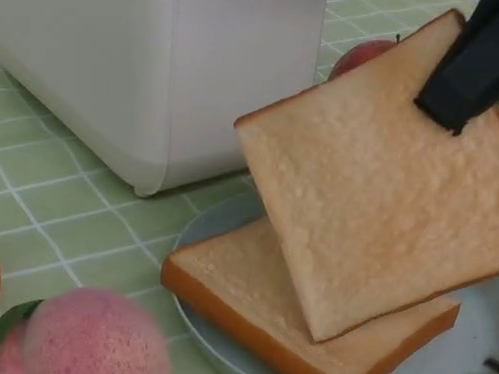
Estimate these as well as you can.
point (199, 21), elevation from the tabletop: 0.123 m
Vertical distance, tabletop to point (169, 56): 0.106 m
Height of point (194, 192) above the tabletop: 0.000 m
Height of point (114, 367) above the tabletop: 0.062 m
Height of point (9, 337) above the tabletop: 0.059 m
